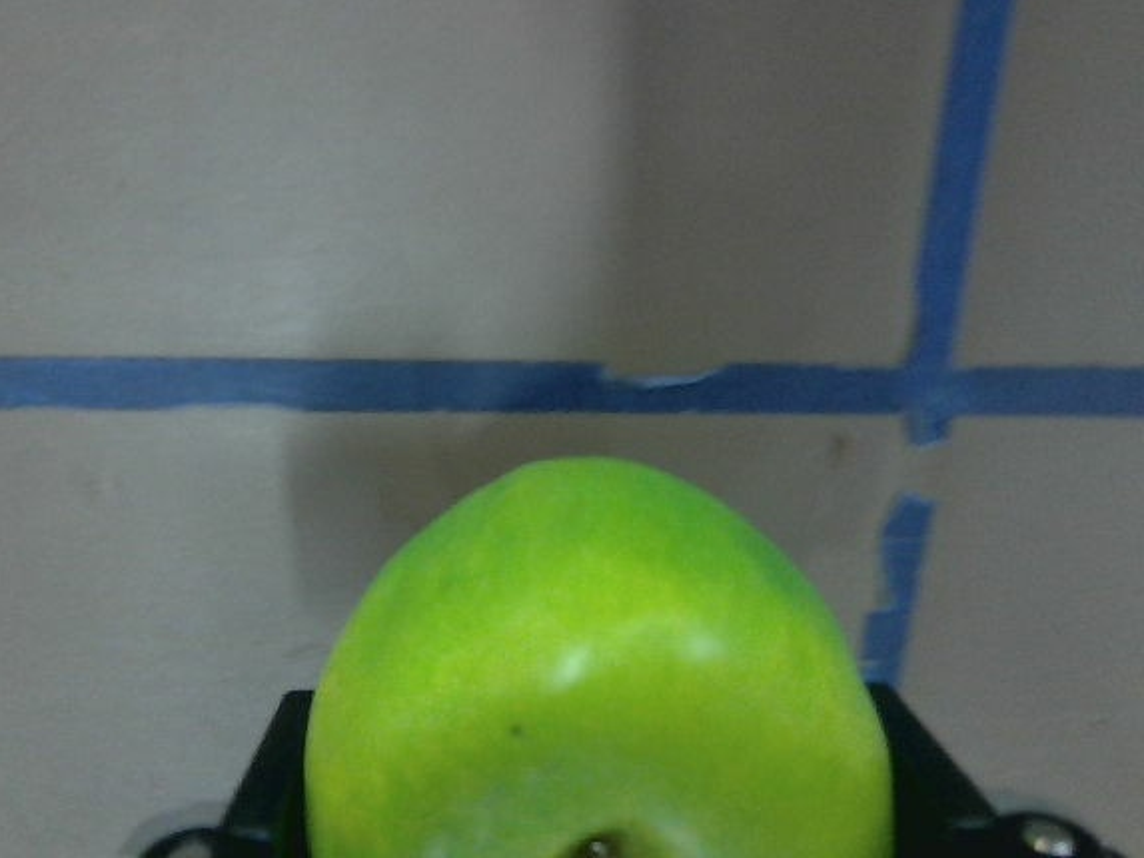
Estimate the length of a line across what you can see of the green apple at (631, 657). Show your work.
Real size ≈ 6.8 cm
Opposite edges: (330, 657), (851, 657)
Apparent size = 851 - 330 = 521 px
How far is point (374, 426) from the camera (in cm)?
18.1
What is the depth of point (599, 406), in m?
0.182
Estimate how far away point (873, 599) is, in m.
0.196
